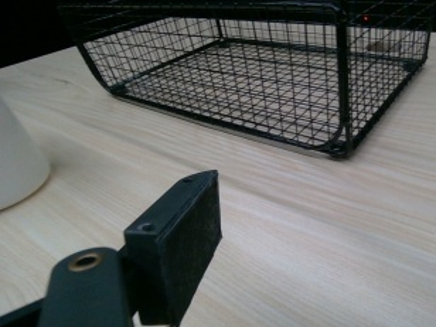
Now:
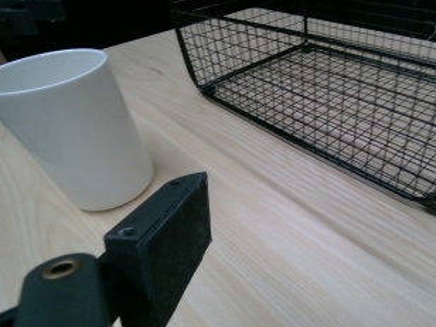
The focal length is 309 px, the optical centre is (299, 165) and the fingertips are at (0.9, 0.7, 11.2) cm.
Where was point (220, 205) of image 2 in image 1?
[125, 188]
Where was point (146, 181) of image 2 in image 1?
[41, 180]
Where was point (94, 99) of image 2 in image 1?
out of view
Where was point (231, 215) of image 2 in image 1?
[136, 194]
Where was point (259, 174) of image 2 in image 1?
[168, 155]
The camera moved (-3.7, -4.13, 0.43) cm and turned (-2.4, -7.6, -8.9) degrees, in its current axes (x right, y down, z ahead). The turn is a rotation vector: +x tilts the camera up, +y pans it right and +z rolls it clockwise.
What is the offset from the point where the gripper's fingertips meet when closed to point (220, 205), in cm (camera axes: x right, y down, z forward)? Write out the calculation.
Same point in image 1: (125, 188)
Lens distortion: small
Corrected for the turn = (125, 188) rotated by (2.4, 7.6, 8.9) degrees = (175, 152)
Disparity in y = 152 - 205 = -53 px
Pixels from centre = 152 - 165 = -13 px
Depth = (focal length × move down - pixels from centre × move ahead) / disparity = (309 × (-4.13) - (-13) × 0.43) / (-53) = (-1276.17 - (-5.59)) / (-53) = -1270.58 / (-53) = 24.0 cm
Right of the camera = (x - centre x) × depth / focal length = (220 - 299) × 24.0 / 309 = -6.1 cm
Down from the camera = (y - centre y) × depth / focal length = (205 - 165) × 24.0 / 309 = 3.1 cm
From the fingertips = (right, down, depth) - fingertips = (-6.1, 3.1, 24.0) - (0.9, 0.7, 11.2) = (-7.0, 2.4, 12.8) cm
Between the fingers? no
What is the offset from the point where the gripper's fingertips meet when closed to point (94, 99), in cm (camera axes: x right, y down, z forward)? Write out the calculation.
Same point in image 1: out of view, so can't triangulate
Estimated depth ≈ 19.1 cm
Right of the camera = (x - centre x) × depth / focal length = (94 - 299) × 19.1 / 309 = -12.7 cm
Down from the camera = (y - centre y) × depth / focal length = (99 - 165) × 19.1 / 309 = -4.1 cm
From the fingertips = (right, down, depth) - fingertips = (-12.7, -4.1, 19.1) - (0.9, 0.7, 11.2) = (-13.6, -4.8, 7.9) cm
Between the fingers? no
